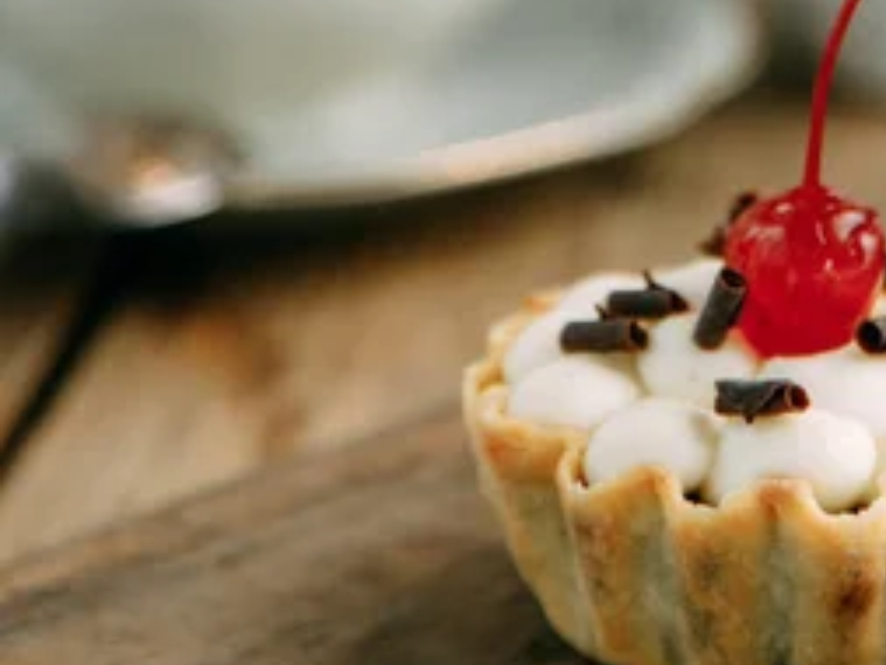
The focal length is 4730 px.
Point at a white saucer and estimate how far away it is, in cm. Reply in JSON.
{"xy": [523, 85], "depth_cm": 78.6}
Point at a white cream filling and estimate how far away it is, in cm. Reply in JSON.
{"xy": [838, 393], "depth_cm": 54.8}
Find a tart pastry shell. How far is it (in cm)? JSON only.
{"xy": [800, 554], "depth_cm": 53.7}
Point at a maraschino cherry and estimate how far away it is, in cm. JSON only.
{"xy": [814, 222], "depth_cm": 55.0}
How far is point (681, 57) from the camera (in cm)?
77.9
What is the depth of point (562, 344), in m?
0.563
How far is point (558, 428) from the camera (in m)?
0.556
